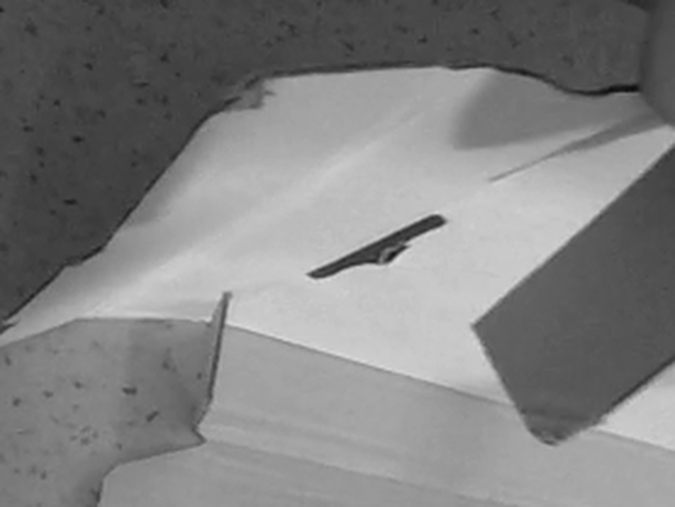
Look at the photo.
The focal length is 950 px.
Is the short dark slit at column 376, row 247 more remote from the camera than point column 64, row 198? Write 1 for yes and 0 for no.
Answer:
0
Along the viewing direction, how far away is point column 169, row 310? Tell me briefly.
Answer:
About 209 mm.
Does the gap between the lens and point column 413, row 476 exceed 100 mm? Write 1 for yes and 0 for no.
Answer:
1
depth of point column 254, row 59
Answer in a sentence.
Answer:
The camera is 245 mm from point column 254, row 59.
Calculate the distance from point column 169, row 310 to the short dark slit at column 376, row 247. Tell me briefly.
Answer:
Best guess: 63 mm.
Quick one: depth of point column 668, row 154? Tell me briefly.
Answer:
Somewhere near 123 mm.
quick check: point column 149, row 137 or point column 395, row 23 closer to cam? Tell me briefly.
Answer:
Looks like point column 149, row 137.
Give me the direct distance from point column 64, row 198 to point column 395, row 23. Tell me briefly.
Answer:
Best guess: 112 mm.
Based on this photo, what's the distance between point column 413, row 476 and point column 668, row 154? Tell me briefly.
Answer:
Roughly 138 mm in a straight line.
